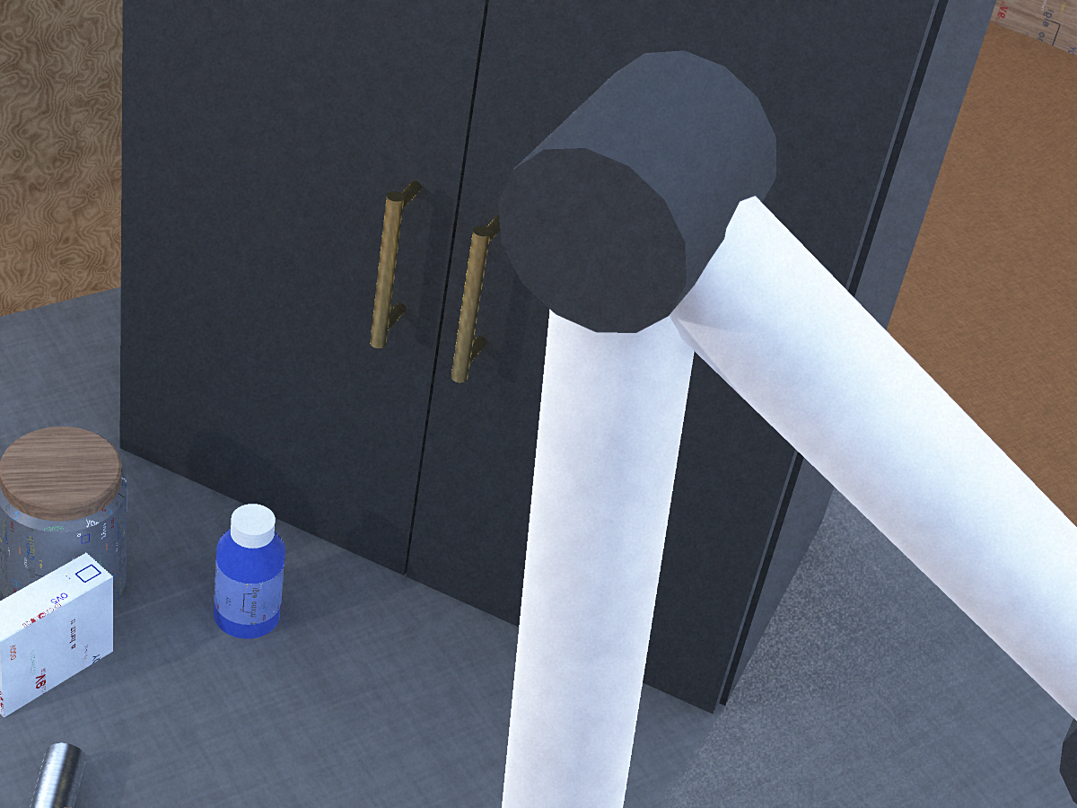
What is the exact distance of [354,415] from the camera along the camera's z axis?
1.409 m

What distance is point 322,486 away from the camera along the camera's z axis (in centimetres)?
146.6

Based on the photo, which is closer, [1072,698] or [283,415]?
[1072,698]

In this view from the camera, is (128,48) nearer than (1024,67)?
Yes

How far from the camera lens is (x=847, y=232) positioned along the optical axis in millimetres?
1149

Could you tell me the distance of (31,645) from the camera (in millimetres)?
1318

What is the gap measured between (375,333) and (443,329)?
0.048 m

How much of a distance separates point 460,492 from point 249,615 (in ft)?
0.563

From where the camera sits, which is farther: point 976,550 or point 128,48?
point 128,48

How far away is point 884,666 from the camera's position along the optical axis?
148.9 cm

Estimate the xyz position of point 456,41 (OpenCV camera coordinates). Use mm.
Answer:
(-49, -215, 1189)

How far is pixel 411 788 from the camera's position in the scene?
4.410ft

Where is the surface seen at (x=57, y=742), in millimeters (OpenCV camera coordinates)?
(-319, 225, 1331)

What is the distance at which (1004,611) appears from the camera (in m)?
0.724

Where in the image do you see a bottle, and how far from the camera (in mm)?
(249,574), 1377 mm

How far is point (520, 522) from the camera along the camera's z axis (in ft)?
4.589

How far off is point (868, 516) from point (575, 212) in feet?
0.550

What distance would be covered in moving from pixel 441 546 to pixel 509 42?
1.381ft
